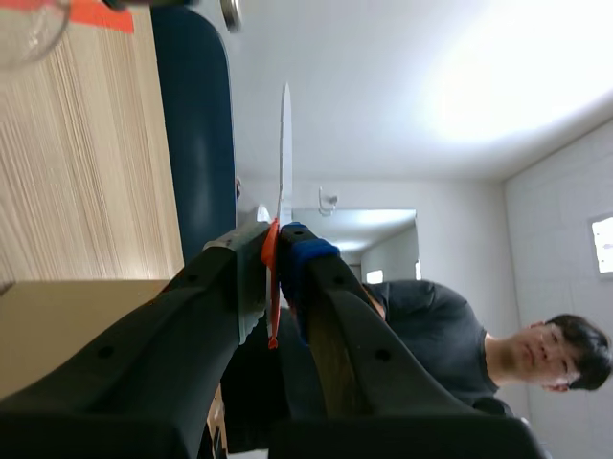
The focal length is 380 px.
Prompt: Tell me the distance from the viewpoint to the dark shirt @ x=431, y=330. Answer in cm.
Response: 101 cm

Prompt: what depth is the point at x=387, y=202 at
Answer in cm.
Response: 284 cm

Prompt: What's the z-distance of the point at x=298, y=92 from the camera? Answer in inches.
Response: 70 in

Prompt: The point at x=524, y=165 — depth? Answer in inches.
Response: 102 in

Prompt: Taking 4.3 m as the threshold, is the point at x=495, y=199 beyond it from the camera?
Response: no

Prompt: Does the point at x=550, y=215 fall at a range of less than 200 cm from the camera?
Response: no

